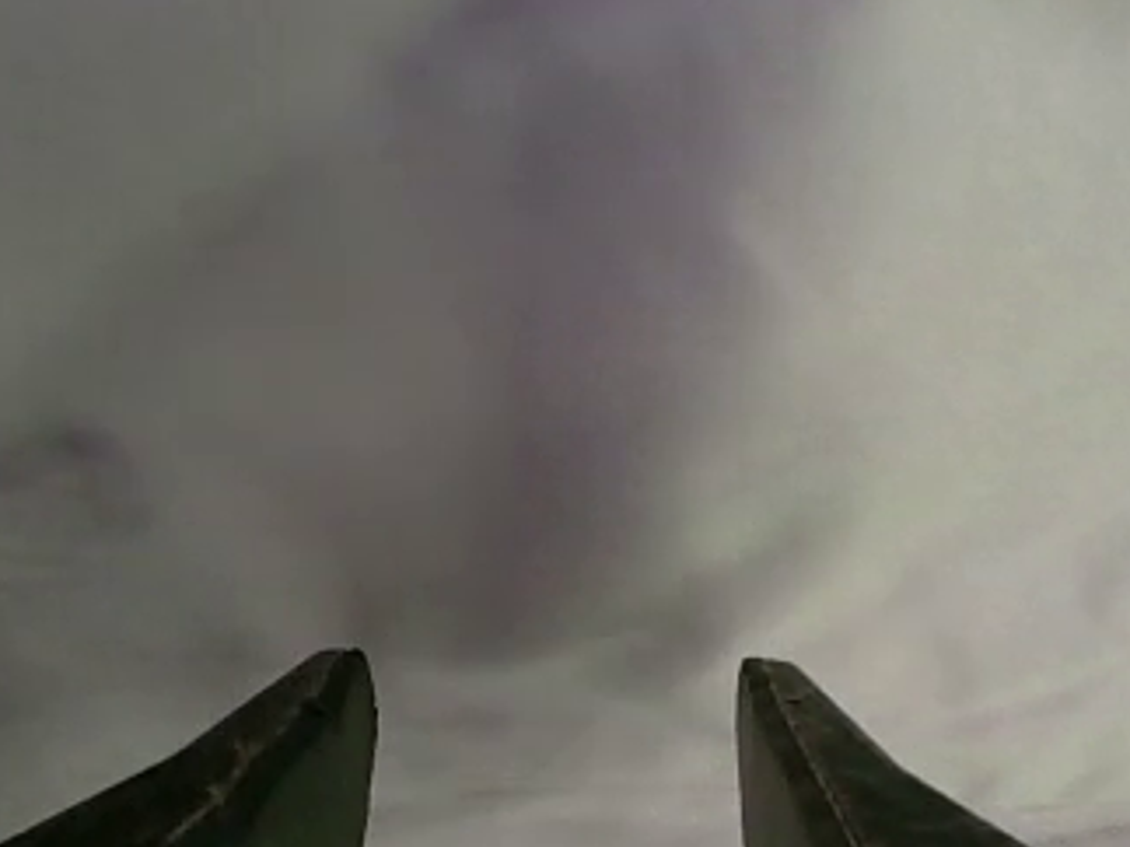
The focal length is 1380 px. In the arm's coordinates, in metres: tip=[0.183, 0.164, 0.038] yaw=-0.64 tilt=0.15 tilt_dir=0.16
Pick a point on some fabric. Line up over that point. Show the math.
Fabric: pixel (1040, 211)
Spot straight below the gripper: (537, 548)
Gap right in the picture: about 0.053 m
Gap up in the picture: about 0.043 m
Picture right, in the arm's axes = (cos(yaw), sin(yaw)) = (cos(-0.64), sin(-0.64)) = (0.802, -0.597)
Picture up, in the arm's axes = (-sin(yaw), cos(yaw)) = (0.597, 0.802)
Move = gap right * picture right + gap up * picture up = 0.053 * (0.802, -0.597) + 0.043 * (0.597, 0.802) = (0.068, 0.003) m
Goal = tip + move = (0.183, 0.164) + (0.068, 0.003) = (0.251, 0.167) m
Distance to move = sqrt(0.068^2 + 0.003^2) = 0.068 m
Lined up to begin with (within 0.02 m)? 0.068 >= 0.02, so no
